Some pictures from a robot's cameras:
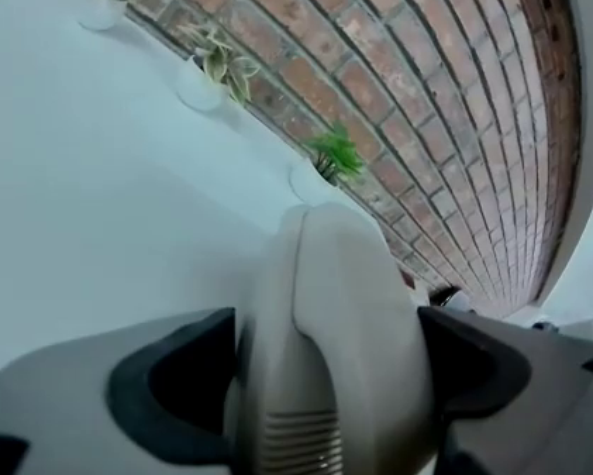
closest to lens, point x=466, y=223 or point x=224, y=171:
point x=224, y=171
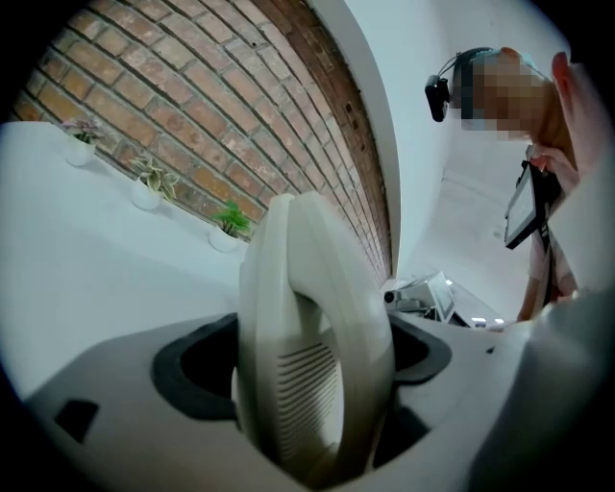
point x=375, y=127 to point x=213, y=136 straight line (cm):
58.2
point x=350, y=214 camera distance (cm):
74.3
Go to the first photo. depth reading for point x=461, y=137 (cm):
32.4
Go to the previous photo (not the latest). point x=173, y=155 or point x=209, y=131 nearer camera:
point x=173, y=155
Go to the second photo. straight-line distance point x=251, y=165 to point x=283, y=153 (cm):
10.4
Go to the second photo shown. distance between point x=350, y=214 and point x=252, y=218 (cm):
50.9
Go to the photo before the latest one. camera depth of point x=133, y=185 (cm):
11.8
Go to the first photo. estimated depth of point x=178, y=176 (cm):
14.7
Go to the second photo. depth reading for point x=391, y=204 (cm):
86.2
